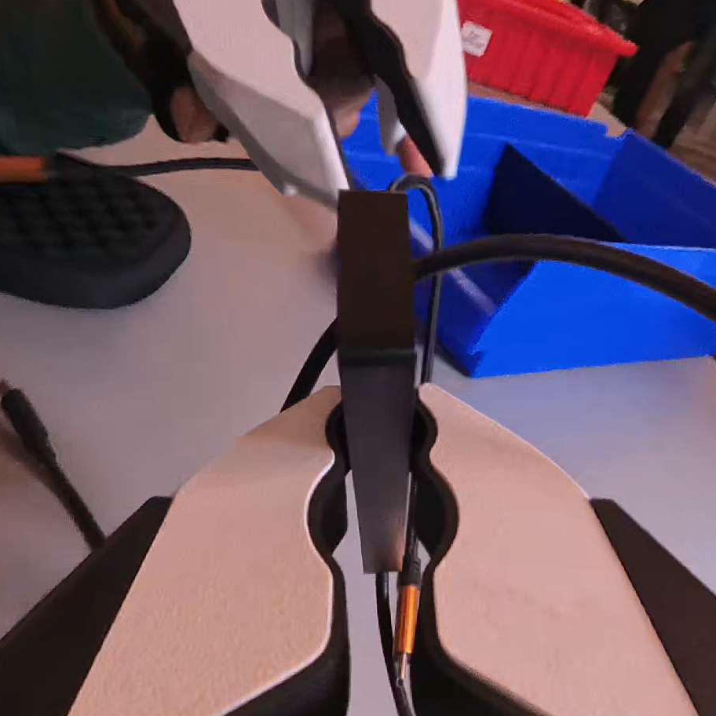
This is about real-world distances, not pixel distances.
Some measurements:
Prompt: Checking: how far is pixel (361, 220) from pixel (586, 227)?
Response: Straight line: 40.7 cm.

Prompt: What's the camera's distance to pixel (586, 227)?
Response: Approximately 46.2 cm.

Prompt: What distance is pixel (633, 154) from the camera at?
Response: It's about 58.3 cm away.

